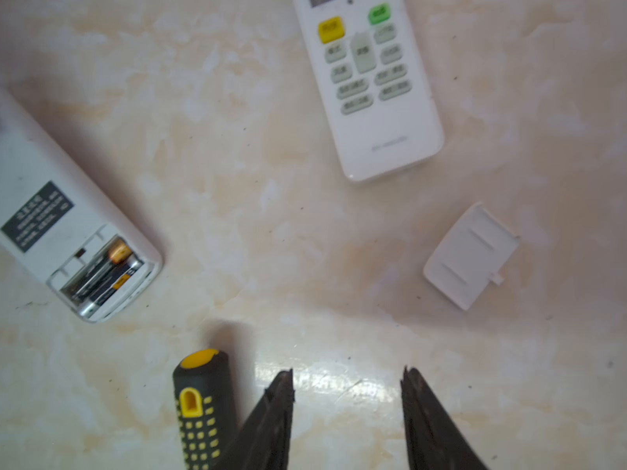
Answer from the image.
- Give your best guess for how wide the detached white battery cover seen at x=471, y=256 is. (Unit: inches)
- 1.9 inches.
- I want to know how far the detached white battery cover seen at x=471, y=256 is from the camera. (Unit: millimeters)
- 147 millimeters.
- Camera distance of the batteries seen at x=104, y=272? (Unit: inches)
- 5.9 inches.
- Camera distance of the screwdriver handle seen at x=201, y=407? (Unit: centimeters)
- 13.6 centimeters.
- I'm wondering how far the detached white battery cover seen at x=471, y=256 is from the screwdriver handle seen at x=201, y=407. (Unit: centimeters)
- 16.3 centimeters.
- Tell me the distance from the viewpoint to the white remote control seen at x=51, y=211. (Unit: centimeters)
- 14.9 centimeters.
